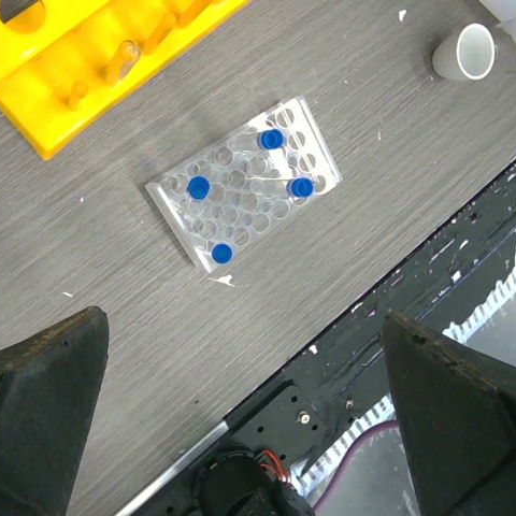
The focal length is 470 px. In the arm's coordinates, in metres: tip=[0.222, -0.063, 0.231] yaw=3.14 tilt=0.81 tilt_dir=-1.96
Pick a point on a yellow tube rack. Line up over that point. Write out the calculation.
Yellow tube rack: at (59, 61)
Spot straight below the gripper: (140, 246)
Offset right in the image ~ -0.051 m
Offset up in the image ~ 0.123 m
Image right, in the arm's axes = (cos(yaw), sin(yaw)) = (cos(3.14), sin(3.14)) = (-1.000, 0.002)
Image up, in the arm's axes = (-sin(yaw), cos(yaw)) = (-0.002, -1.000)
Move = offset right * image right + offset up * image up = -0.051 * (-1.000, 0.002) + 0.123 * (-0.002, -1.000) = (0.051, -0.123) m
New position = tip + move = (0.222, -0.063) + (0.051, -0.123) = (0.273, -0.186) m
Length of the move = sqrt(0.051**2 + (-0.123)**2) = 0.133 m
Lined up before the move (within 0.02 m)? 0.133 >= 0.02, so no
